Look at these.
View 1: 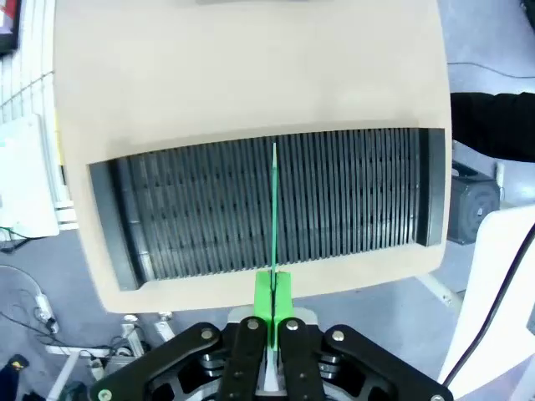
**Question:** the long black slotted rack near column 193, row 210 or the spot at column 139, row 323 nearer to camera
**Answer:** the long black slotted rack near column 193, row 210

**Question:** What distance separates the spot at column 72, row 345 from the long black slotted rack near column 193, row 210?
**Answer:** 176.5 centimeters

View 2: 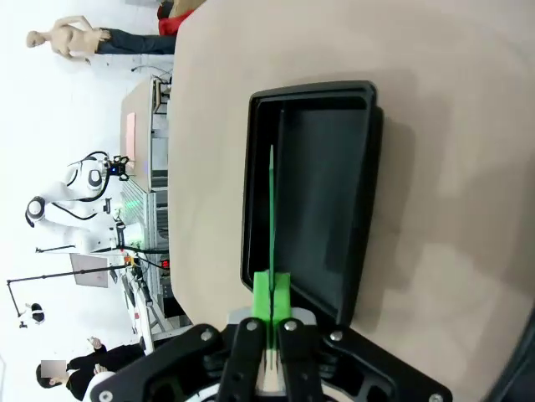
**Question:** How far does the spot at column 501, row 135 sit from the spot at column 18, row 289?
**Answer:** 337.5 centimeters

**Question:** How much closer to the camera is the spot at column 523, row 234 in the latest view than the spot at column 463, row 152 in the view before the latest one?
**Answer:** 125.7 centimeters

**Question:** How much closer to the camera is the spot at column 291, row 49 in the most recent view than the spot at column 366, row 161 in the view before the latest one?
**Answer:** 13.2 centimeters

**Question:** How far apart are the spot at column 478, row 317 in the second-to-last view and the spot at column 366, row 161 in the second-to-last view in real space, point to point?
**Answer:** 51.1 centimeters

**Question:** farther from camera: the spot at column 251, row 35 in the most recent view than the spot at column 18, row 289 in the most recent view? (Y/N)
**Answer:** N

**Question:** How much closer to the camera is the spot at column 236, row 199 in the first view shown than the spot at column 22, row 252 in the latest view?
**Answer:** 184.1 centimeters

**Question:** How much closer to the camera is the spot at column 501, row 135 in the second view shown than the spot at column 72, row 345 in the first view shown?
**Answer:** 132.8 centimeters

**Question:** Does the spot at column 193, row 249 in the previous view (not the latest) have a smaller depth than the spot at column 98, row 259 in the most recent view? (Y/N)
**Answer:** Y

